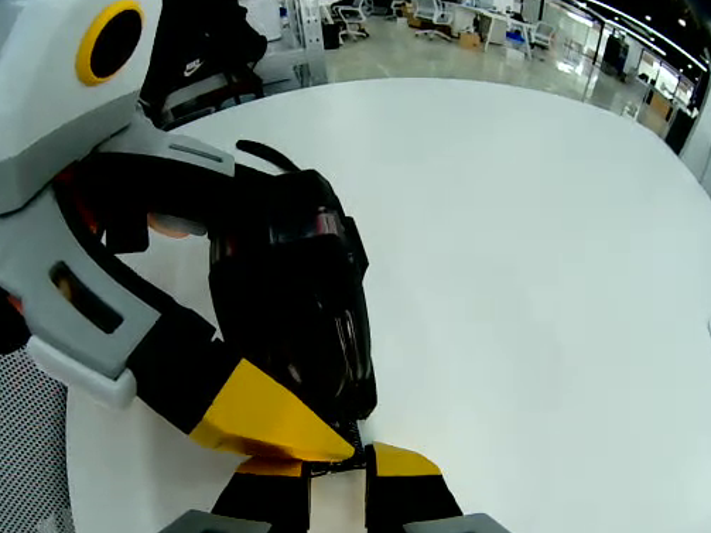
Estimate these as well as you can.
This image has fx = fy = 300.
Q1. Is the camera closer to pixel (x=488, y=258) than to the case near (x=291, y=289)?
A1. no

Q2. Is the camera closer to pixel (x=175, y=508) than to pixel (x=406, y=53)?
A2. yes

Q3. Is the camera closer to pixel (x=313, y=81) than to pixel (x=356, y=67)?
A3. yes

